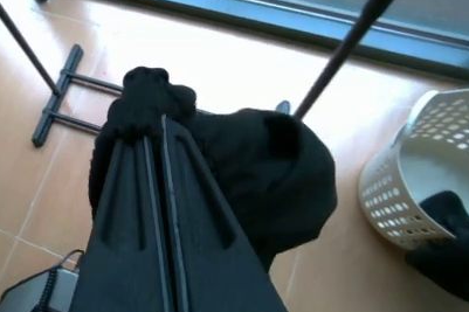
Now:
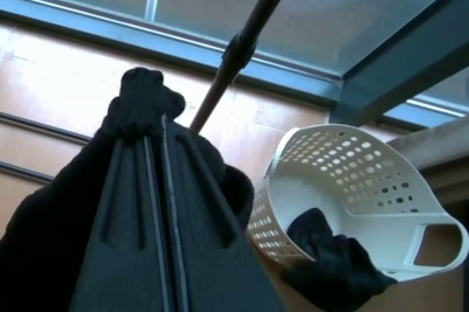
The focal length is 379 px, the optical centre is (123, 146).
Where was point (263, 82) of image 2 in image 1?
[389, 53]
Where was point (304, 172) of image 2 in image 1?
[437, 150]
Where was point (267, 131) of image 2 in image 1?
[390, 108]
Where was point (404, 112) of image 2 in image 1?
out of view
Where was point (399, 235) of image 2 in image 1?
out of view
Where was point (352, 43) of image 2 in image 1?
out of view
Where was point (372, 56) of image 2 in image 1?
out of view
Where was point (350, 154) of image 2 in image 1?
out of view
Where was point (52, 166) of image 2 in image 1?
hidden
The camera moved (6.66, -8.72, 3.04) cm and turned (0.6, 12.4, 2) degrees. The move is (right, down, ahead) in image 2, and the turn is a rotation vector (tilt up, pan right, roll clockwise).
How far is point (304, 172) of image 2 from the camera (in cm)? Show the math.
In image 1: (437, 150)
Lens distortion: too large to triangulate
Depth ≈ 119.6 cm
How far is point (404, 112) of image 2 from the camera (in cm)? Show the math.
In image 1: out of view, so can't triangulate
Depth ≈ 126.8 cm
